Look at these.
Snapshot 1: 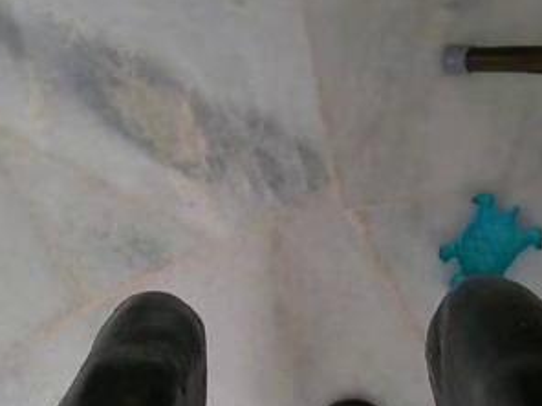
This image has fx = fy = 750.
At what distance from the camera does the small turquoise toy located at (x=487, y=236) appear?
62.8 cm.
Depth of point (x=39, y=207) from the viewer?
65.4 cm.
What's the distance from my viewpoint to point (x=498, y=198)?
63.4 cm.
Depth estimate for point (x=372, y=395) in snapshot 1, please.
61.1 cm.
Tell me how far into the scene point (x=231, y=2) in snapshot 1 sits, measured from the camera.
67.8 cm.
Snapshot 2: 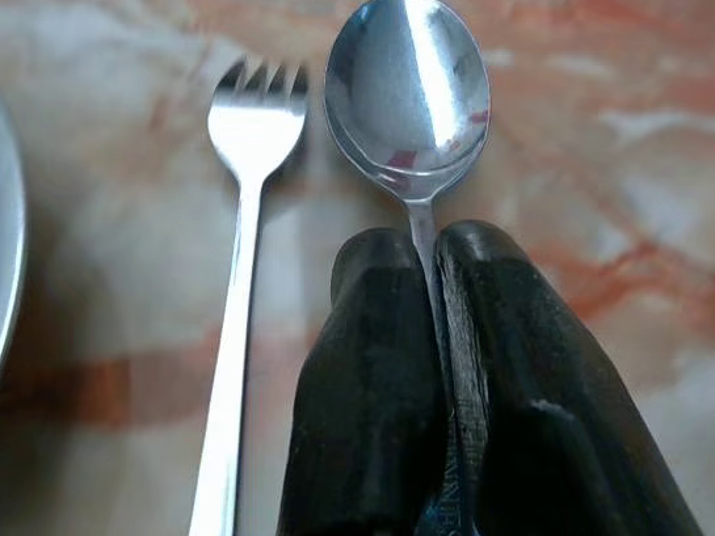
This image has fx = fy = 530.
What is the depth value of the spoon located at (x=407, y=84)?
13.1 cm.
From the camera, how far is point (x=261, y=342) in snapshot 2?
10.8 cm.
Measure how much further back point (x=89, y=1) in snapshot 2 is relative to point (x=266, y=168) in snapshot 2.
4.5 cm.
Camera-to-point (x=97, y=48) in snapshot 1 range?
68.1 cm.
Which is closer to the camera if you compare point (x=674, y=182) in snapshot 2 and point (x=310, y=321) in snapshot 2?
Point (x=310, y=321) in snapshot 2.
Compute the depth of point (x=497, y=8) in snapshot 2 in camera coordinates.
18.7 cm.
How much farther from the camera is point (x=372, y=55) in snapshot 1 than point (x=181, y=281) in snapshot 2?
54.8 cm.
